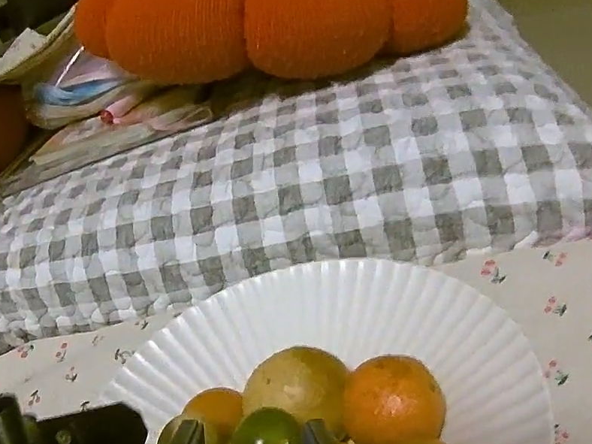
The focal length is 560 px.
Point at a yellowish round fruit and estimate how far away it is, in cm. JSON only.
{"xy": [298, 382], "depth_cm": 23.0}
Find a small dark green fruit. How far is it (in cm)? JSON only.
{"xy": [270, 442], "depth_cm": 20.3}
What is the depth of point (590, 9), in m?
1.454
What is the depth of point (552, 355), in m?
0.248
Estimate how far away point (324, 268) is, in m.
0.289
